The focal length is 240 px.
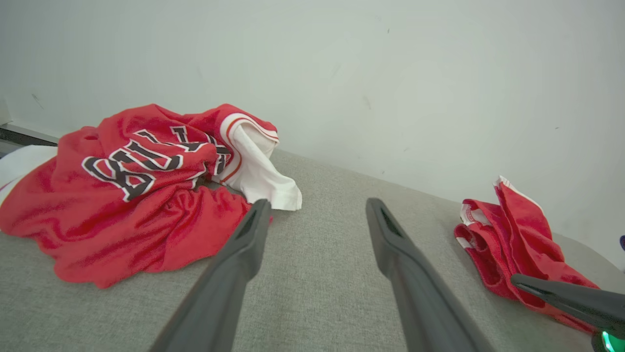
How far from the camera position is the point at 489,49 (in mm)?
577

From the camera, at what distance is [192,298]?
6.2cm

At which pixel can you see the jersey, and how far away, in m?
(132, 186), 0.173 m

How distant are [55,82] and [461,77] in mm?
1082

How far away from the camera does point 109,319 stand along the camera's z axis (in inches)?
5.60

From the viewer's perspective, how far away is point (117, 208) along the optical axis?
0.556 ft

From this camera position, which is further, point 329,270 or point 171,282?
point 329,270

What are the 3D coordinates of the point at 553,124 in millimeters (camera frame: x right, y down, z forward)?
(701, -179, 665)

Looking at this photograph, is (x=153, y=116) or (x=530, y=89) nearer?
(x=153, y=116)

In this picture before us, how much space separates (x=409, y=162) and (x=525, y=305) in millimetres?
515

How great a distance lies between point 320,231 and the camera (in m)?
0.255

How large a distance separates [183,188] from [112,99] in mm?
660

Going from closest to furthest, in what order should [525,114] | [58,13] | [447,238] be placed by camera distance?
[447,238] → [58,13] → [525,114]

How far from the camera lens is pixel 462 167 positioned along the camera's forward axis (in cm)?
72.6

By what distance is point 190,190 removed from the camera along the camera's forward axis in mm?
204

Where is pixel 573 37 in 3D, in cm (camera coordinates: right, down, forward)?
(66.5, -37.9, 56.3)

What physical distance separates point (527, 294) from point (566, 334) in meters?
0.081

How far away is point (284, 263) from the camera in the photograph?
0.687ft
